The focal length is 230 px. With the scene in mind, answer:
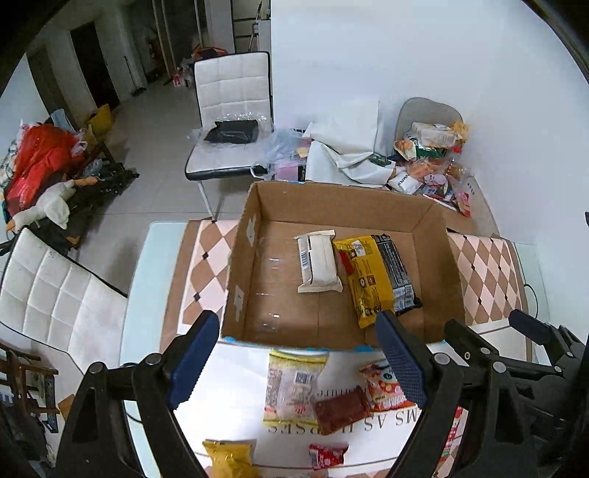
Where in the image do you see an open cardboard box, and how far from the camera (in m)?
(324, 200), 0.371 m

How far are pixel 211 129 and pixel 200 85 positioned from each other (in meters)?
0.264

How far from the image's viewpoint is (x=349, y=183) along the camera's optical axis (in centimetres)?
90.2

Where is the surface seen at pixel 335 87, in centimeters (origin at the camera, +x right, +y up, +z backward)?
(16.6, 69.0, -77.0)

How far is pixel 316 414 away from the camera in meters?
0.277

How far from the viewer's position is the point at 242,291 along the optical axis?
325mm

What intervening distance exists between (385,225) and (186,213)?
4.076 ft

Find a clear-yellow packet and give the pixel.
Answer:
(292, 389)

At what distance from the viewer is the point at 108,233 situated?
121.0cm

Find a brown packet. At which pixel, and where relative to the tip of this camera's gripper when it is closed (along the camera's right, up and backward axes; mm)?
(340,410), offset (68, -214, -150)

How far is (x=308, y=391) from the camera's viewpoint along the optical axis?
28.4 centimetres

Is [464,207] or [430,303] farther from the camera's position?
[464,207]

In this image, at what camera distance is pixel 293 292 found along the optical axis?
1.212 feet

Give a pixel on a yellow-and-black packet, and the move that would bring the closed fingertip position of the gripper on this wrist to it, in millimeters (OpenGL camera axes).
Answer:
[379,279], offset (132, -13, -212)

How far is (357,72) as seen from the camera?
691 millimetres

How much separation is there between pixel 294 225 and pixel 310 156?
504mm

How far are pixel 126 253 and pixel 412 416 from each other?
1579 mm

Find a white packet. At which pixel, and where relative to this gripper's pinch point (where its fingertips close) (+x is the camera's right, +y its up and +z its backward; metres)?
(318, 263), offset (0.035, 0.013, -0.230)

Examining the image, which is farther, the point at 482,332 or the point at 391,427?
the point at 482,332

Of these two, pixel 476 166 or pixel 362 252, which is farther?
pixel 476 166

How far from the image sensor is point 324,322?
0.349 m

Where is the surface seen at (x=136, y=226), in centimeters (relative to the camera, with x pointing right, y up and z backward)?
(-107.7, 15.6, -123.6)
